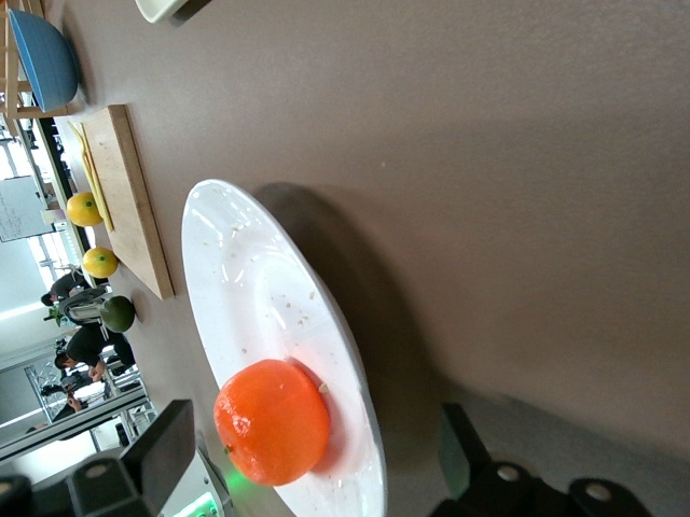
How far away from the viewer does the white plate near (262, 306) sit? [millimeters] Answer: The camera is 277 millimeters from the white plate near (262, 306).
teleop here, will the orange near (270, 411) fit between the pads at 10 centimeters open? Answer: yes
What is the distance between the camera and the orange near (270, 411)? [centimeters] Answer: 22.7 centimeters, roughly.
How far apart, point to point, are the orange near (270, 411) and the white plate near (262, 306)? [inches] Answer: Around 2.9 inches, point to point.
